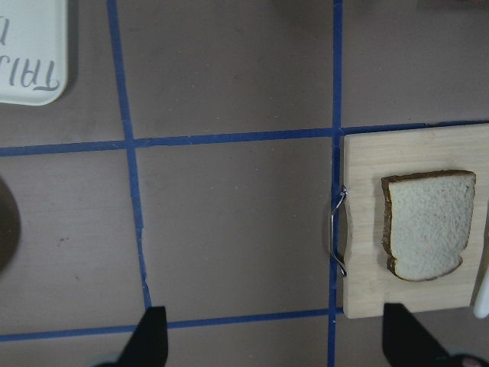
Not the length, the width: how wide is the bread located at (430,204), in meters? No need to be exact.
0.10 m
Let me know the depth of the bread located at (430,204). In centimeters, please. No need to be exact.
41 cm
